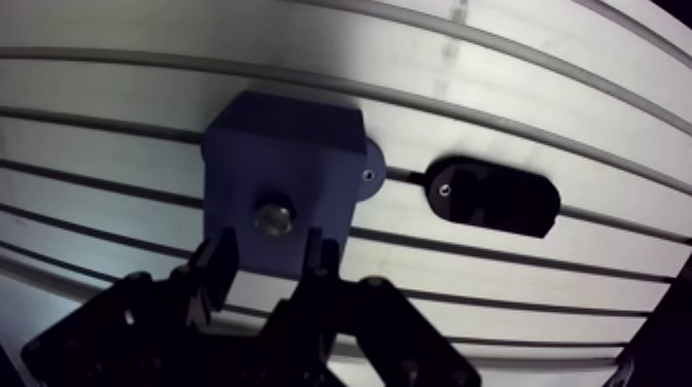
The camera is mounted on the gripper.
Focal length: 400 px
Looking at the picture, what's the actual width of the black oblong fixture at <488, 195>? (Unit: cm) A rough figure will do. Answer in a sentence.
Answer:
The physical width of the black oblong fixture at <488, 195> comes out to 4 cm.
